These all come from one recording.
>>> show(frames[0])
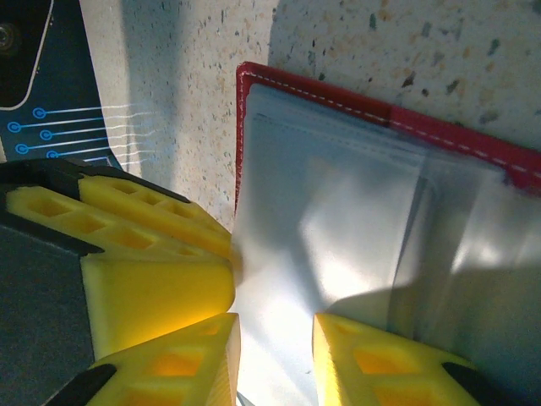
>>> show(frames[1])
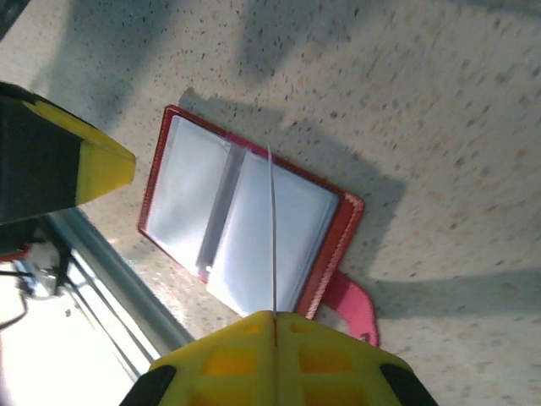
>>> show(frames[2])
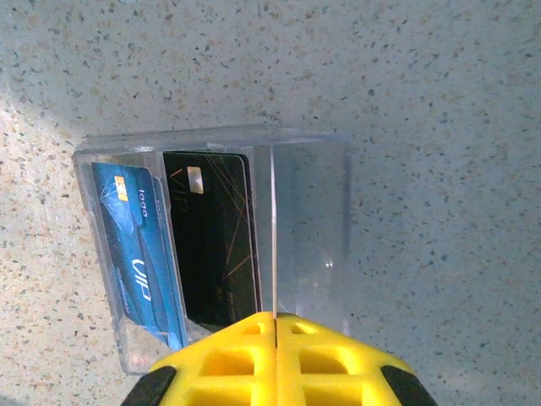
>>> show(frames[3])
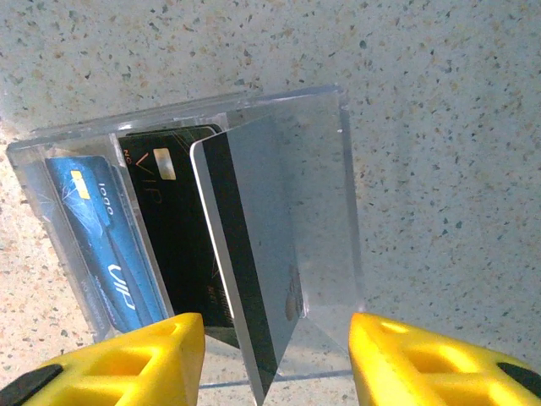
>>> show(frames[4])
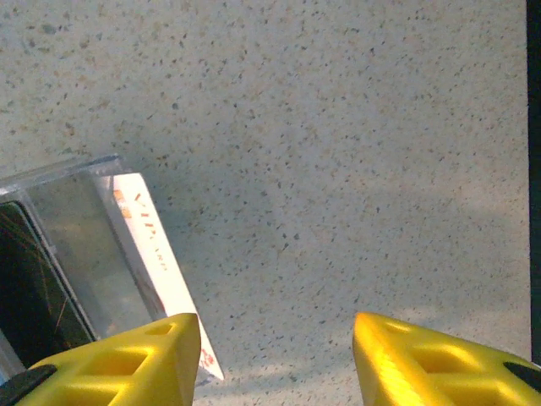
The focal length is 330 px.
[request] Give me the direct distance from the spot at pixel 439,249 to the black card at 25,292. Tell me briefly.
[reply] Looks like 11.2 inches.
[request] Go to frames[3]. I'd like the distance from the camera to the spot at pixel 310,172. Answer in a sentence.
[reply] That's 6.3 inches.
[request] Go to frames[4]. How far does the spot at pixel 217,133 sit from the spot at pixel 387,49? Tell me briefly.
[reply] 5.2 inches
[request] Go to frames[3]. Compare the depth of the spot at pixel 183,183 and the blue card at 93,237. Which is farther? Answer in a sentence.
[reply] The blue card at 93,237 is the more distant one.
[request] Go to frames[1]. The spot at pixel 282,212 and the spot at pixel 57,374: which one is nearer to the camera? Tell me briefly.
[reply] The spot at pixel 282,212, by the look of it.
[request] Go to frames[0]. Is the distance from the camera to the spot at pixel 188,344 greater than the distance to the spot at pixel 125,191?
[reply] no
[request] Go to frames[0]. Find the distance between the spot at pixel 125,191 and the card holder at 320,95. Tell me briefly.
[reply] roughly 3.2 inches
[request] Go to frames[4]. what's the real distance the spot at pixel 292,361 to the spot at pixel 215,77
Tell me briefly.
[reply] roughly 7.8 inches
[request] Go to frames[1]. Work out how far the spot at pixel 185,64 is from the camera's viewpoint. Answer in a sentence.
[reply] It's about 8.9 inches away.
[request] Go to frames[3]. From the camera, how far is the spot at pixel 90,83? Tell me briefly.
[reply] Close to 5.3 inches.
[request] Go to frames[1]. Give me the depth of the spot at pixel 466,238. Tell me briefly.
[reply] Roughly 5.5 inches.
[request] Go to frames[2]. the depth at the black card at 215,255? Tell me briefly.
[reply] Close to 5.5 inches.
